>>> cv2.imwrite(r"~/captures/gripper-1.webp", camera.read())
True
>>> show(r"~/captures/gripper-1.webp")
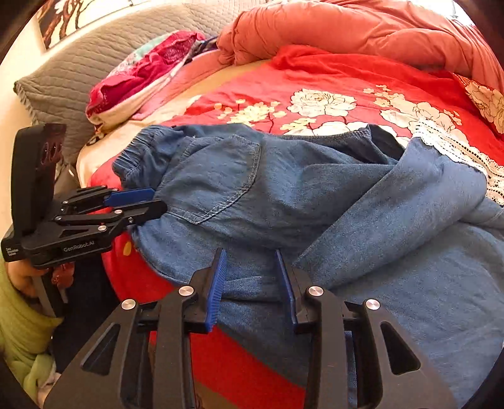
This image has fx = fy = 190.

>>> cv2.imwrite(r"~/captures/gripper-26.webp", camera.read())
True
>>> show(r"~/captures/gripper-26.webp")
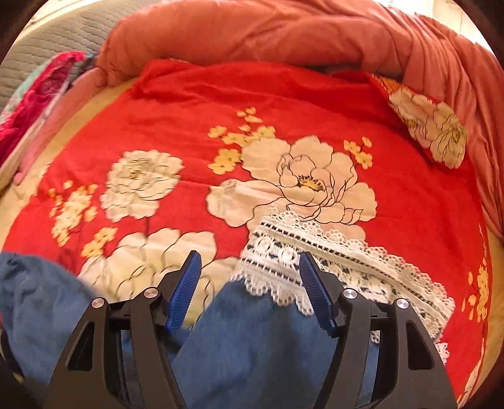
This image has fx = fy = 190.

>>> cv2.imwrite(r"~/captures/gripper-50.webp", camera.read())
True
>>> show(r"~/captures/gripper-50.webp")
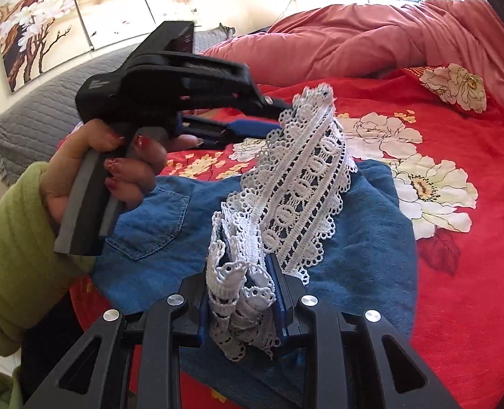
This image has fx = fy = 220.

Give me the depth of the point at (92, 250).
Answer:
about 4.6 in
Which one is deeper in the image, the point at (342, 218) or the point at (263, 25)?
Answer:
the point at (263, 25)
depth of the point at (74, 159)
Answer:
about 4.6 in
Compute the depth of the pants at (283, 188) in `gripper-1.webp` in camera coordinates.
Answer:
about 5.1 in
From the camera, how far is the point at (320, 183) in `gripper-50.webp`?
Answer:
about 5.5 in
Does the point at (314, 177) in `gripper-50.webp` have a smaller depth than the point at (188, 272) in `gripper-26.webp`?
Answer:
no
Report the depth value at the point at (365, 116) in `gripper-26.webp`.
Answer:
about 9.9 in
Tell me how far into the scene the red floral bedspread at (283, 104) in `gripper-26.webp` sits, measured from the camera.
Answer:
about 10.6 in
